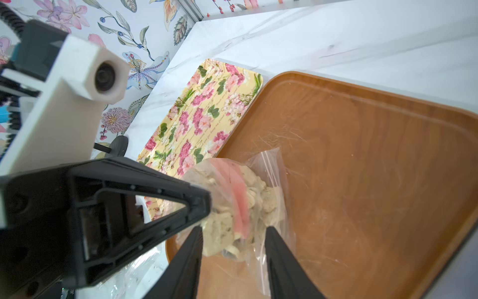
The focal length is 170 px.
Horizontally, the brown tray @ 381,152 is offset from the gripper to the right.
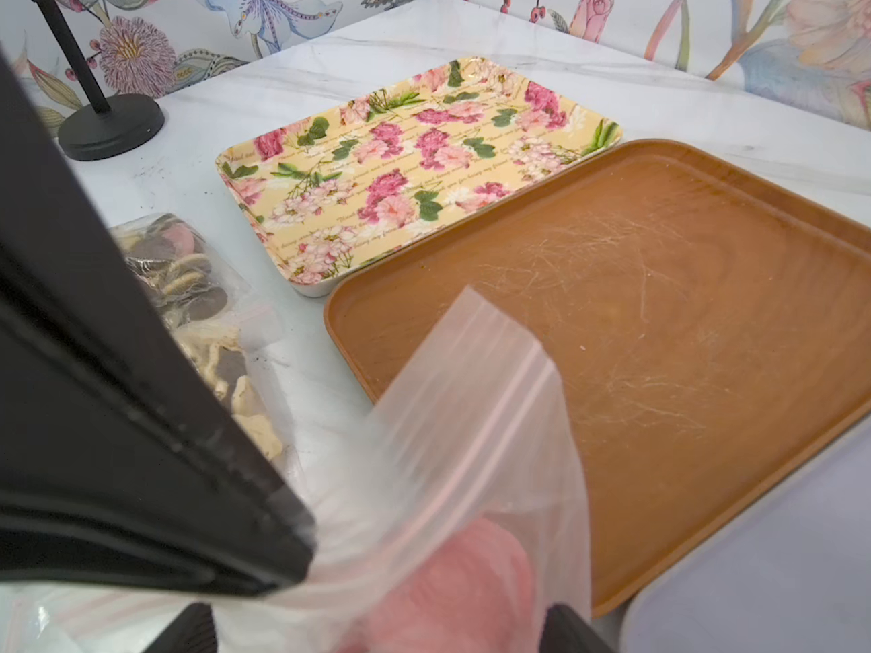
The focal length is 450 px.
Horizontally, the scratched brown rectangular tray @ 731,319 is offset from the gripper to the right.
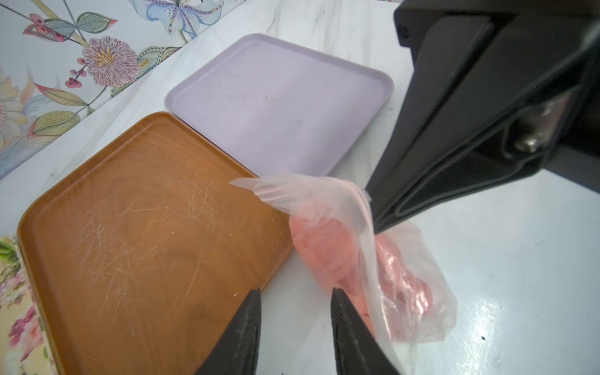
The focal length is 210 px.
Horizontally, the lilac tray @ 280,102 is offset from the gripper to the left.
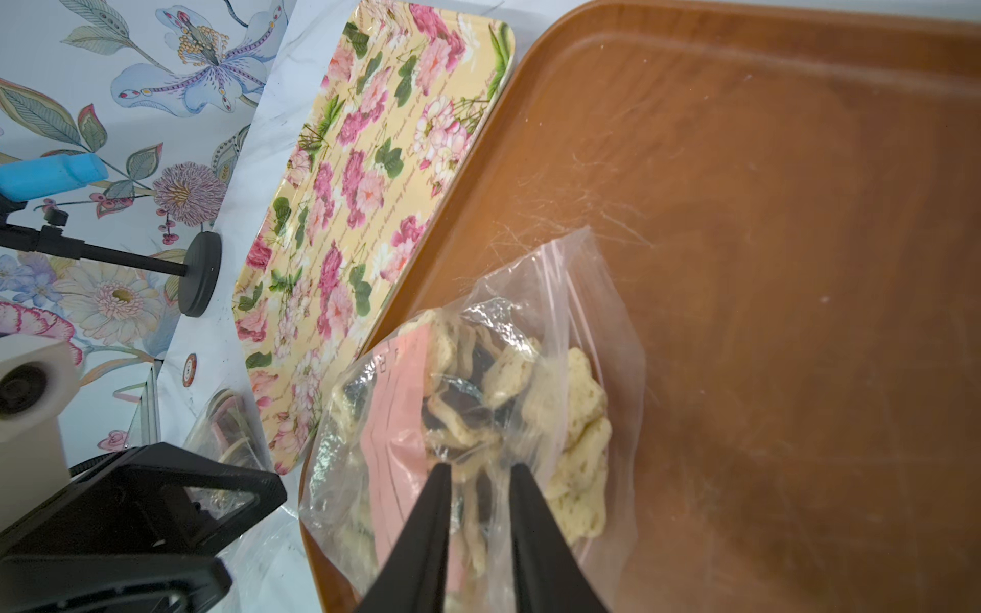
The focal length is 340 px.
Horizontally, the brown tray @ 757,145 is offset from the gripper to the right.
